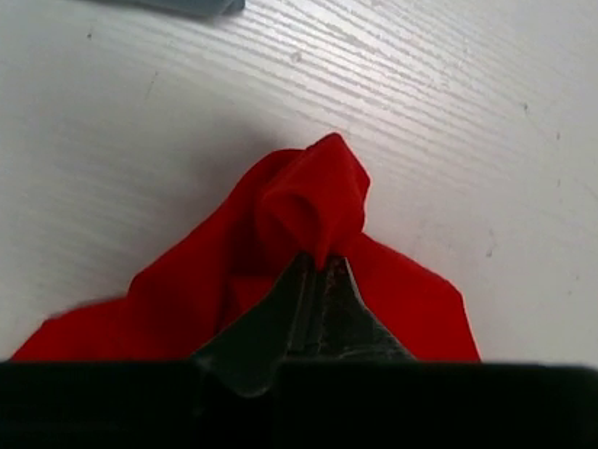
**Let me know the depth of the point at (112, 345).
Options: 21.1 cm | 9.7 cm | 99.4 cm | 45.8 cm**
21.1 cm

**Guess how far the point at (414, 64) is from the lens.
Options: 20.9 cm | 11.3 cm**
20.9 cm

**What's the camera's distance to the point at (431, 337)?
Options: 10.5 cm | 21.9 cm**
21.9 cm

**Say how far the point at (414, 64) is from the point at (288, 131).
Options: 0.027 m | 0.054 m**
0.054 m

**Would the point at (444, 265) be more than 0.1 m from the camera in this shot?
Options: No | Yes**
Yes

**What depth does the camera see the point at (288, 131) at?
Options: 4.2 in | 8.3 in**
8.3 in

